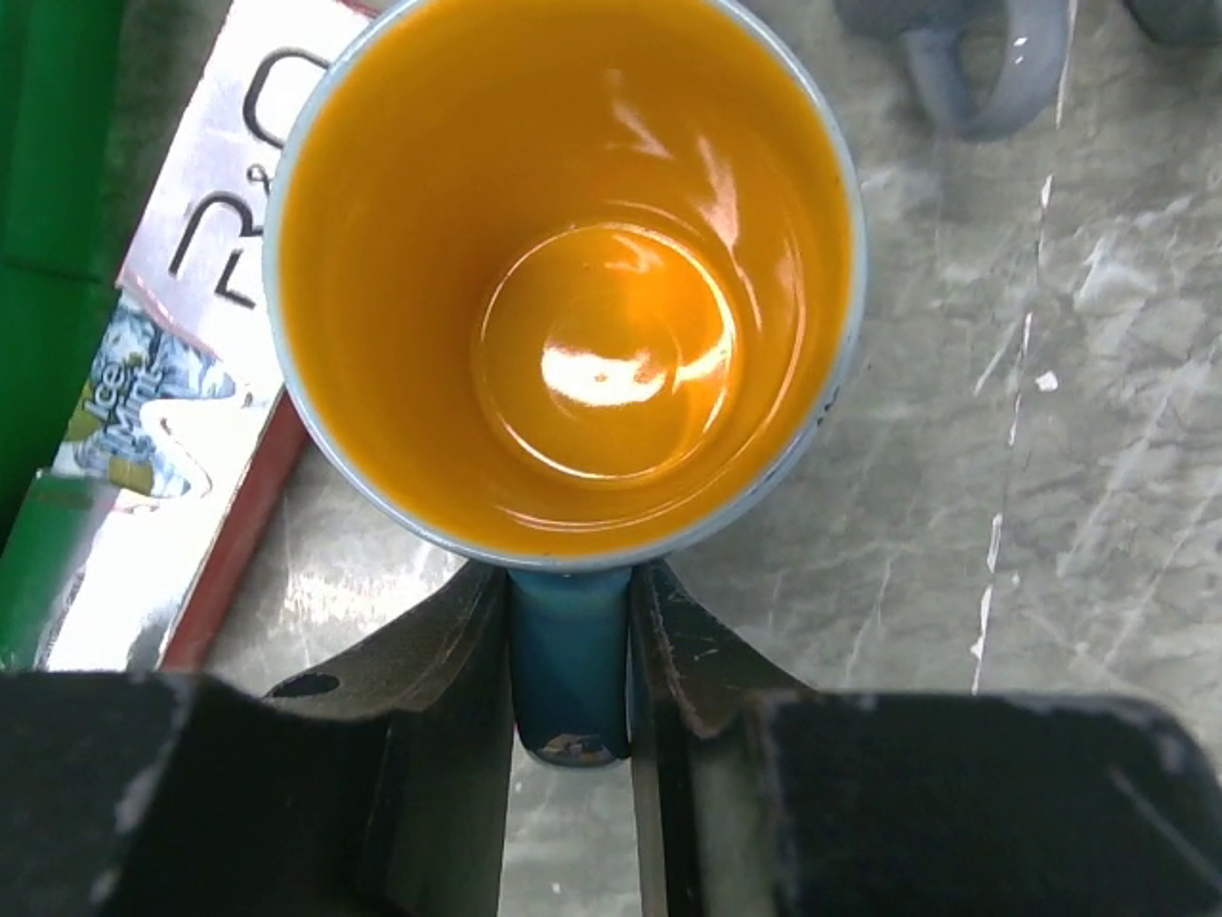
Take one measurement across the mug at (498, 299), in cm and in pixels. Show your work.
True size: about 8.0 cm
Opposite edges: (278, 171), (788, 468)
Apparent size = sqrt((788 - 278)^2 + (468 - 171)^2) = 590 px
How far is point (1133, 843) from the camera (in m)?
0.030
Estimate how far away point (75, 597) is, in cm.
18.0
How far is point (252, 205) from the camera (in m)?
0.175
